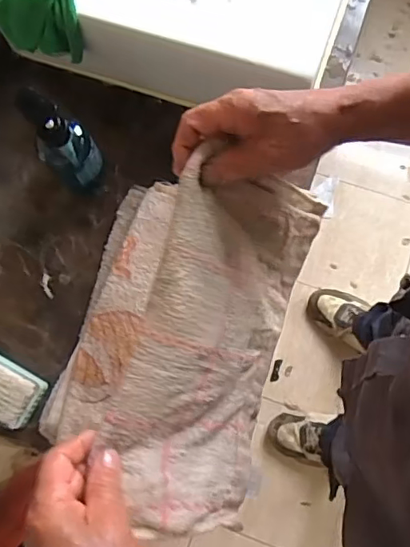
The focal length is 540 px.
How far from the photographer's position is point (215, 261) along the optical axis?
18.73 inches

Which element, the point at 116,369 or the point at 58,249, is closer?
the point at 116,369

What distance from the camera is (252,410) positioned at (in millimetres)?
539

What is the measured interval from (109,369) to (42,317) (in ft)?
0.410

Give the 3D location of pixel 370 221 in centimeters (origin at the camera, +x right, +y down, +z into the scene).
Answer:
(44.7, -14.2, 142.7)

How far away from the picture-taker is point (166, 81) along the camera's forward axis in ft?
2.323

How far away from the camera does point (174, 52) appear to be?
25.32 inches

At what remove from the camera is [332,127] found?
428 mm

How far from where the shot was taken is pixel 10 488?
1.295 m

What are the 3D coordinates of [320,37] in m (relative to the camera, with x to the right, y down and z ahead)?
(0.164, -0.337, 0.737)

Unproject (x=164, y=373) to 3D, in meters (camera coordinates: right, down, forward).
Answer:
(-0.034, 0.082, 0.454)

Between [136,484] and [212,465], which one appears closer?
[136,484]

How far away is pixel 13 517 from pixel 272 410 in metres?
0.626

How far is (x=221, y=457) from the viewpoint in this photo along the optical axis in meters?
0.507

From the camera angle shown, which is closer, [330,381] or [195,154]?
[195,154]

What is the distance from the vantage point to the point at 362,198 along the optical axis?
143.0cm

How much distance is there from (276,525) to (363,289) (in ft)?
2.009

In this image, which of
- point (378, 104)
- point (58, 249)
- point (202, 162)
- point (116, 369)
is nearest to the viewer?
point (378, 104)

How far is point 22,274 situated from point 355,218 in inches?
38.07

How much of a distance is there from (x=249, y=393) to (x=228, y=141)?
9.60 inches

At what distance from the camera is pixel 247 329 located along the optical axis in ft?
1.677

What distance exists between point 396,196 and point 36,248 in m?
1.031

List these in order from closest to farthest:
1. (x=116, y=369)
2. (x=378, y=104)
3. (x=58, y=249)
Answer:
(x=378, y=104), (x=116, y=369), (x=58, y=249)
